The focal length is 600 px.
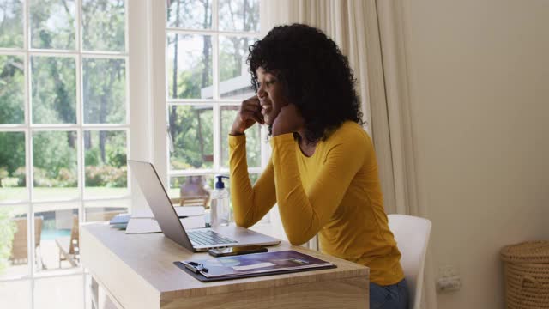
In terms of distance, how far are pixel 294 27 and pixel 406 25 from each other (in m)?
1.15

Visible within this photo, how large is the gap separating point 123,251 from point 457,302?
2.27 meters

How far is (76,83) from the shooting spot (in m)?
2.73

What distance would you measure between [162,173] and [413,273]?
143 centimetres

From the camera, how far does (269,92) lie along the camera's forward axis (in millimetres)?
1893

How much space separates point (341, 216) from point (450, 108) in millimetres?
1654

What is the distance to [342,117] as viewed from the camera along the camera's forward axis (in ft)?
6.17

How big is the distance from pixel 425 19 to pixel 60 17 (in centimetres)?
179

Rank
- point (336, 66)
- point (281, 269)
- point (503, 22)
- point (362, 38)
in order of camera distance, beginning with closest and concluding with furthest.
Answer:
point (281, 269)
point (336, 66)
point (362, 38)
point (503, 22)

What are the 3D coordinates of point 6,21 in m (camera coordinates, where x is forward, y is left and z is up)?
(2.62, 1.16, 0.58)

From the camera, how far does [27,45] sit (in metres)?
2.64

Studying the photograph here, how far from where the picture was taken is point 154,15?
2797mm

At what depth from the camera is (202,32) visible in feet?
9.56

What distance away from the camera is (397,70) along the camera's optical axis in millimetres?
2887

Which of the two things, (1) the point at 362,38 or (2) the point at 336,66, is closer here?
(2) the point at 336,66

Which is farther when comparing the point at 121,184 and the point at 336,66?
the point at 121,184

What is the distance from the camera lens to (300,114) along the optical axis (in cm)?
186

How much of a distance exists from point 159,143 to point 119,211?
1.19ft

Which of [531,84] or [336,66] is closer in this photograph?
[336,66]

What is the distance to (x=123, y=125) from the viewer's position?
2.81 m

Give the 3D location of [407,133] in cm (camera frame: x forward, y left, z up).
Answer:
(289, -63, 10)

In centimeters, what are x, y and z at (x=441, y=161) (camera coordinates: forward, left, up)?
(315, -87, -4)

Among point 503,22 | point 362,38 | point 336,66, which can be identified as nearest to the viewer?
point 336,66
